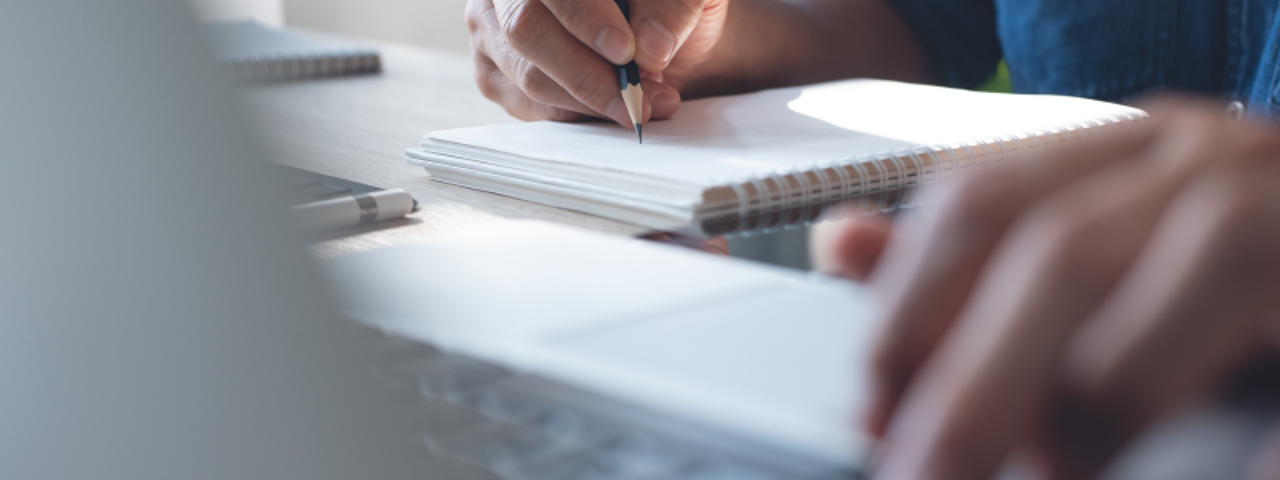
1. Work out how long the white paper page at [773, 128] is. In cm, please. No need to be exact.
24 centimetres
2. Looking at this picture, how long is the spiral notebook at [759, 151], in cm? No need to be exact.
22 centimetres
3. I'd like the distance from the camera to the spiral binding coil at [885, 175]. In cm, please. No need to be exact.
43 centimetres
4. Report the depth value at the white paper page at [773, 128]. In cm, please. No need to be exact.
50 centimetres
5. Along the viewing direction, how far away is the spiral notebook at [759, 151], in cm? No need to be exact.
45 centimetres
